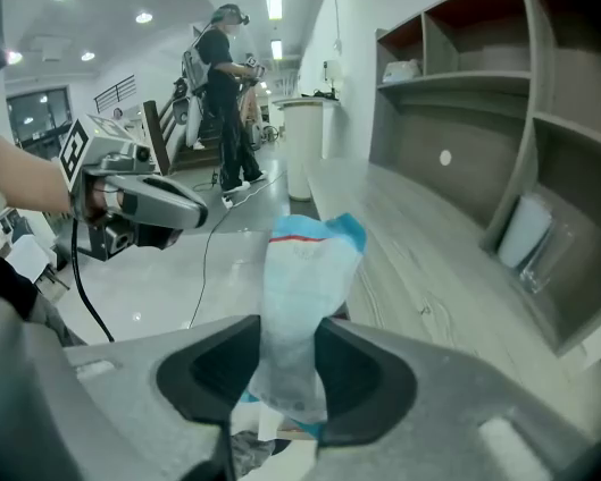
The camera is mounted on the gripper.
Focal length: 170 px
Input: Need depth of point [223, 236] from the camera.
Output: 41.8 inches
Input: I need to know which is nearer the camera, point [385, 107] or point [431, 197].
Output: point [431, 197]
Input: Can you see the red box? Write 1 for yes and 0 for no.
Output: 0
